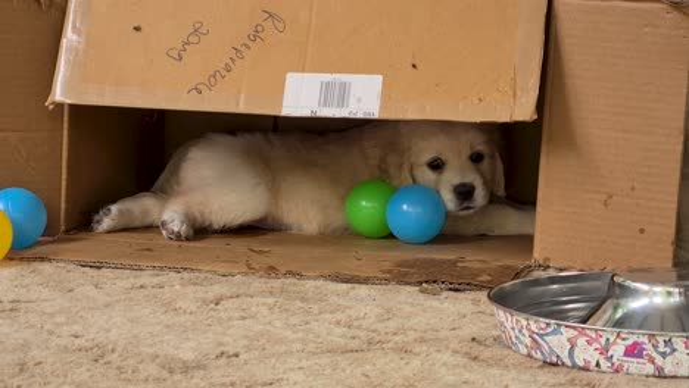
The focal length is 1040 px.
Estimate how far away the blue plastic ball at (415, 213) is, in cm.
243.6
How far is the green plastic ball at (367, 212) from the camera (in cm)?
252.7
